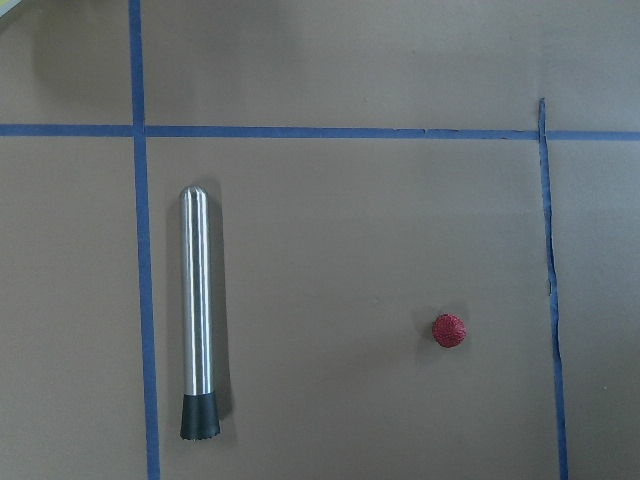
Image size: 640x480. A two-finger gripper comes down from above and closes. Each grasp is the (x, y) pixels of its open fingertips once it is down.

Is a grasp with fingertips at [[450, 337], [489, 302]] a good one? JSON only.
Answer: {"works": false, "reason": "finger_hits_object"}

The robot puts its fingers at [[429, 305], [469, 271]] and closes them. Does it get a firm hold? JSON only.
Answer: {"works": false, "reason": "misses"}

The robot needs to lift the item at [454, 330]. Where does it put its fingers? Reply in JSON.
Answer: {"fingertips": [[436, 355], [449, 304]]}

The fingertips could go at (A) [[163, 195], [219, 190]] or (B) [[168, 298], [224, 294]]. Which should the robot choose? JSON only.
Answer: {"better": "B", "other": "off_balance"}

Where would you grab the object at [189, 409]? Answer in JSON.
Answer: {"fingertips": [[169, 311], [223, 307]]}

